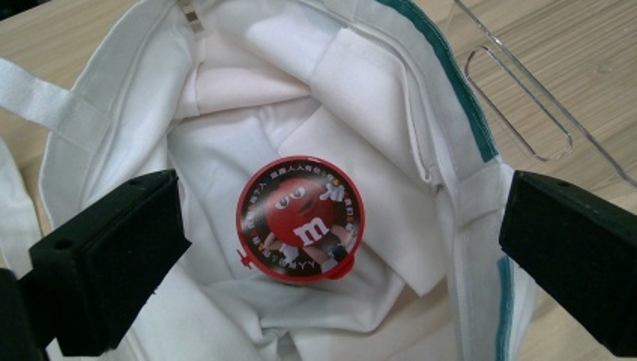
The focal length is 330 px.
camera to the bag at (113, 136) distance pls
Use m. It's roughly 0.203 meters from the lens.
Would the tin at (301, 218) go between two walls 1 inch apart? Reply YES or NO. NO
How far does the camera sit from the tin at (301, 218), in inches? Somewhere near 6.3 inches.
